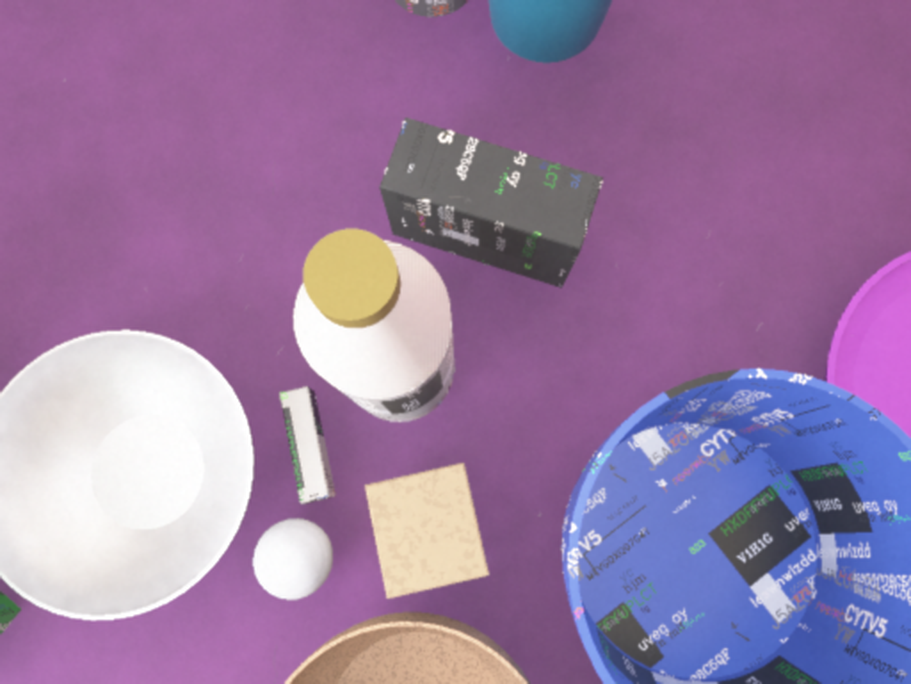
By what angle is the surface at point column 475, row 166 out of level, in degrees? 0
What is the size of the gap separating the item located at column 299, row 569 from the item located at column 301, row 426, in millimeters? 8
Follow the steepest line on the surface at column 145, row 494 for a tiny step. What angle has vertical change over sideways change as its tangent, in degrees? 0
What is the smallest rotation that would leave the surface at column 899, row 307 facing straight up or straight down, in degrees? 1
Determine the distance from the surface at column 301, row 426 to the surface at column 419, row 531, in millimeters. 119
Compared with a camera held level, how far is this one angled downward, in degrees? 79
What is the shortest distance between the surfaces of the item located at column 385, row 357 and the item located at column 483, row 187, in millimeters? 42
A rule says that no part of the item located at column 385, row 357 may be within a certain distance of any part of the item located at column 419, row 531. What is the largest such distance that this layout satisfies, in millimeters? 32
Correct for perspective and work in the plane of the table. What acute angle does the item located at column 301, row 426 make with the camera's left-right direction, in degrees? 77
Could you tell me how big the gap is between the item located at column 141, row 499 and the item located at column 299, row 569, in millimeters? 14
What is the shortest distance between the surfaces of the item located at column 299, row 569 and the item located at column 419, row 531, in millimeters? 34
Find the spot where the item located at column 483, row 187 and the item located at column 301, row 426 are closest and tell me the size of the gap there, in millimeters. 101
